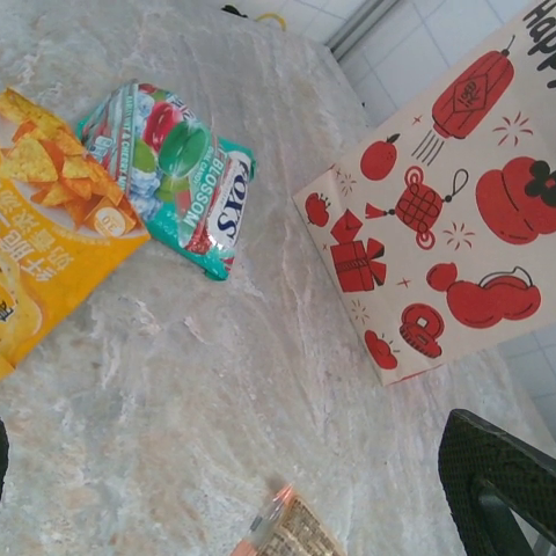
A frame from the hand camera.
Input: Which side should the teal packet at [184, 176] be moved toward, right or left in this photo, to come in line with the gripper?
Output: Right
Input: Would moving the yellow-orange chip packet at [14, 220] left or right bring it to the horizontal centre of the image?
Output: Right
Input: Say the robot moves its gripper 80 millimetres forward in the direction it's pointing. Would the fingertips end up past where they'd be level with the yellow-orange chip packet at [14, 220]? (yes/no)
Output: No
